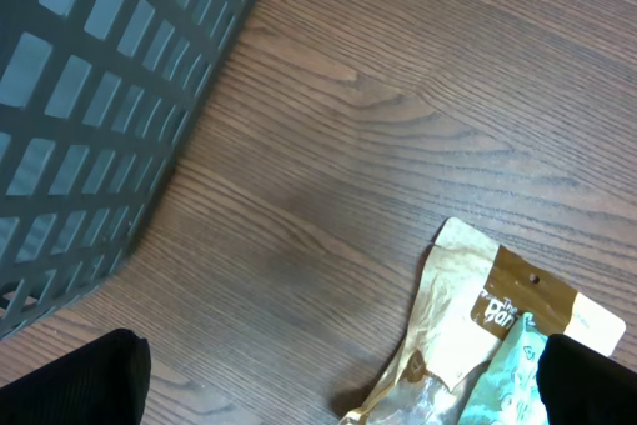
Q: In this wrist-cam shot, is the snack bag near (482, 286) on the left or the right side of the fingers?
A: right
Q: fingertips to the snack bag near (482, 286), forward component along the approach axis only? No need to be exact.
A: approximately 0.18 m
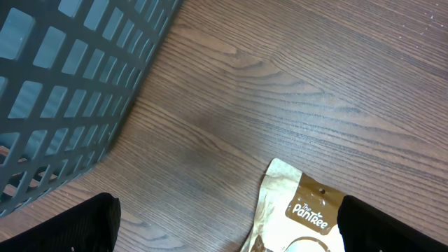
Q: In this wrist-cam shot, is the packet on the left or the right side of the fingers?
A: right
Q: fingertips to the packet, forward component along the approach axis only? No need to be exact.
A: approximately 0.15 m
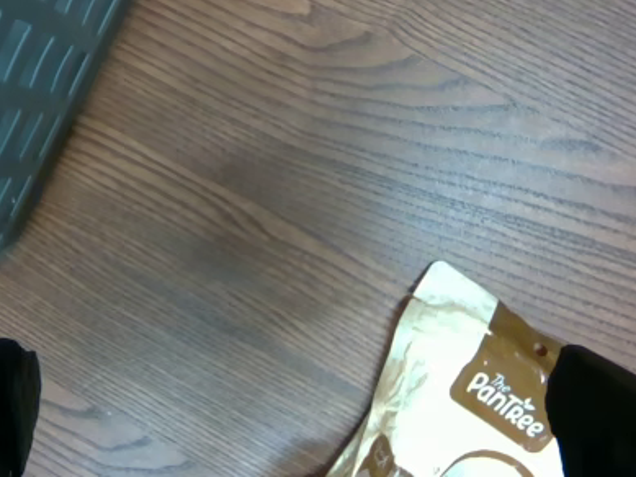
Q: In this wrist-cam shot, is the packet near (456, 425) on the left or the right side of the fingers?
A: right
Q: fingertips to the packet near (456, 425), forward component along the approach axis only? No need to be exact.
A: approximately 0.14 m
